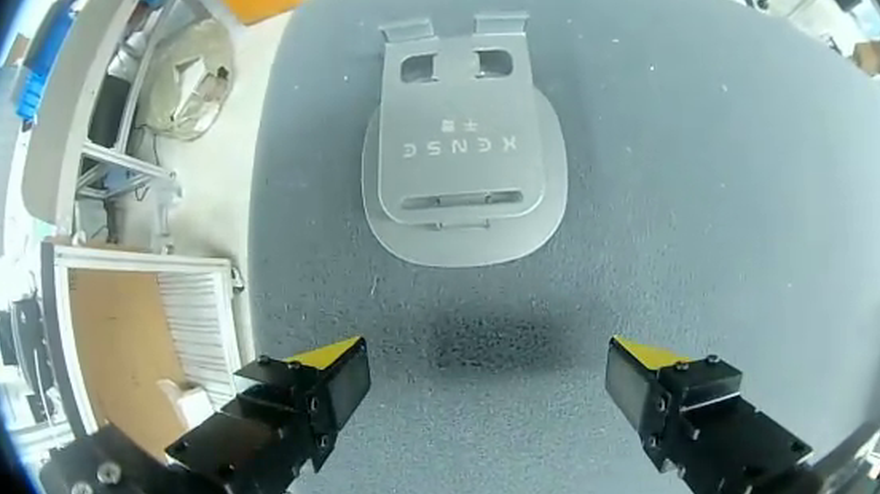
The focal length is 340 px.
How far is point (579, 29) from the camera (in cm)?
15.0
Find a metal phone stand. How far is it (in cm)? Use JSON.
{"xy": [464, 212], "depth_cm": 11.5}
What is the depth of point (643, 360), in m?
0.08
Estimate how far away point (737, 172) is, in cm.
14.1
